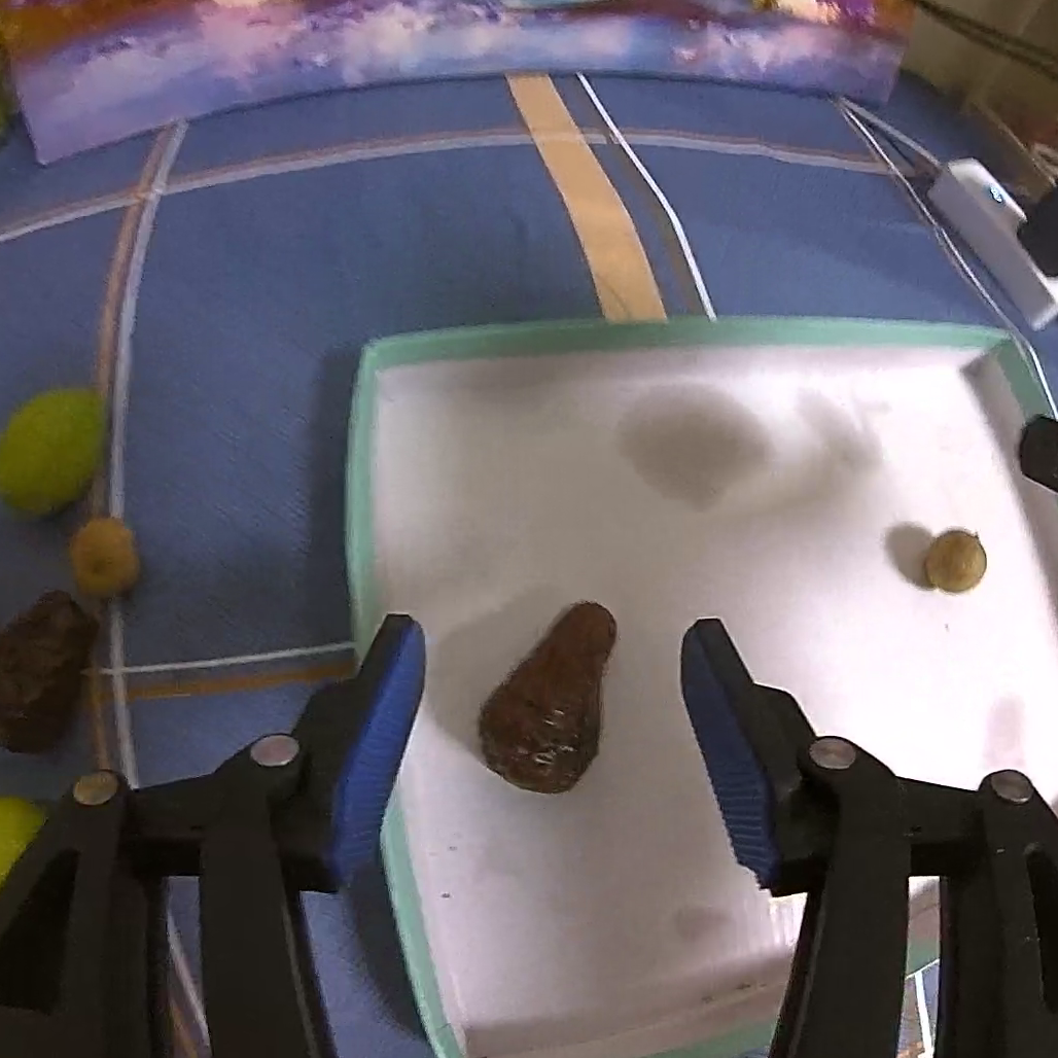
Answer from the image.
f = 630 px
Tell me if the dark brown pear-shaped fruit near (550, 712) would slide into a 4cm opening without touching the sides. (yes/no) yes
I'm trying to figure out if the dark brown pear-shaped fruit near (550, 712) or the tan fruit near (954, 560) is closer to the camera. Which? the dark brown pear-shaped fruit
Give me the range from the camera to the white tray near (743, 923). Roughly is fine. 15cm
